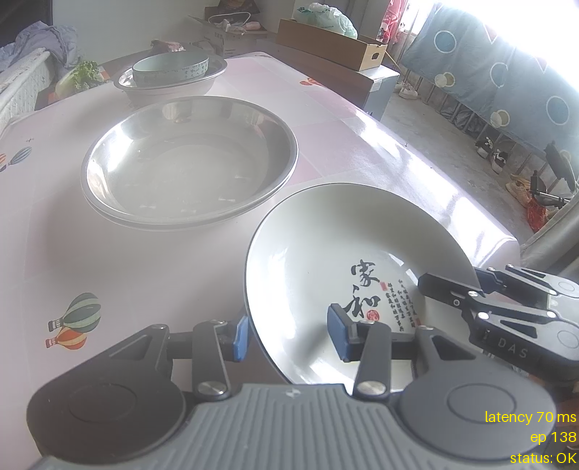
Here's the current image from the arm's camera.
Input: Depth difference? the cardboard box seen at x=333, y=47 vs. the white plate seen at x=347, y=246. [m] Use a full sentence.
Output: Depth-wise, the cardboard box seen at x=333, y=47 exceeds the white plate seen at x=347, y=246 by 0.588 m.
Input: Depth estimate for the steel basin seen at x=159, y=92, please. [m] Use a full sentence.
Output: The camera is separated from the steel basin seen at x=159, y=92 by 0.265 m.
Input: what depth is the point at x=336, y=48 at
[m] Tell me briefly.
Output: The point at x=336, y=48 is at a depth of 0.790 m.
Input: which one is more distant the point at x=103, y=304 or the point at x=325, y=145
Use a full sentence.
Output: Of the point at x=103, y=304 and the point at x=325, y=145, the more remote from the camera is the point at x=325, y=145.
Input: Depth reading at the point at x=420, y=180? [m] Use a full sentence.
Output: The camera sees the point at x=420, y=180 at a depth of 0.306 m.
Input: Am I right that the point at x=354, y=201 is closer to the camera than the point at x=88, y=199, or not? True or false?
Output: false
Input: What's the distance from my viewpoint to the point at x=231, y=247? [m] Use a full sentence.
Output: The estimated depth of the point at x=231, y=247 from the camera is 0.201 m.
